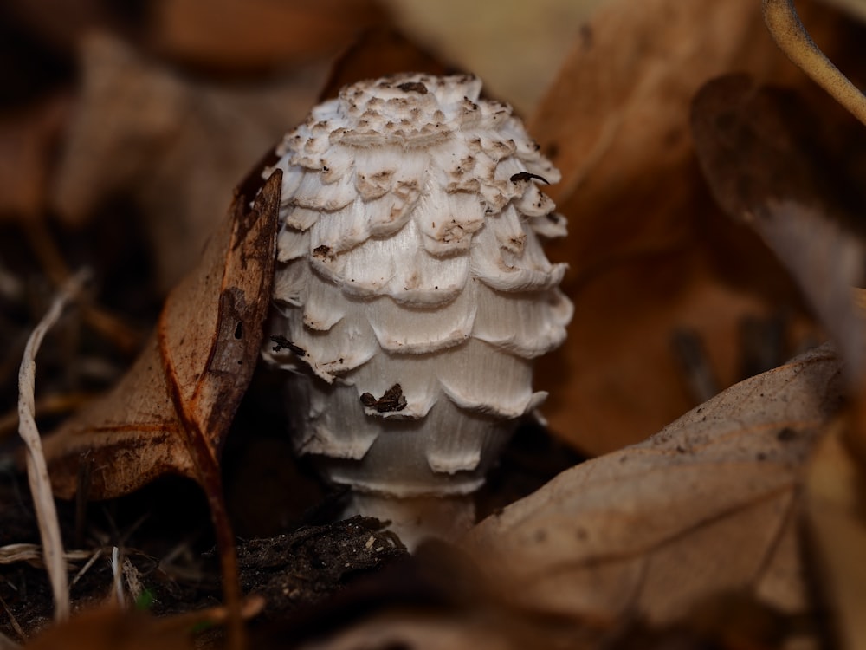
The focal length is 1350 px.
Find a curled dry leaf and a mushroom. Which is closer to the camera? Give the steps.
Curled dry leaf: at (674, 510), depth ≈ 17.5 cm
Mushroom: at (411, 292), depth ≈ 20.0 cm
Depths: 17.5 < 20.0
Answer: curled dry leaf
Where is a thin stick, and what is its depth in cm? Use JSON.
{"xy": [39, 458], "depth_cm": 19.3}
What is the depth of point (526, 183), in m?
0.210
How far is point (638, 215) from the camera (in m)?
0.271
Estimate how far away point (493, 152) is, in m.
0.208
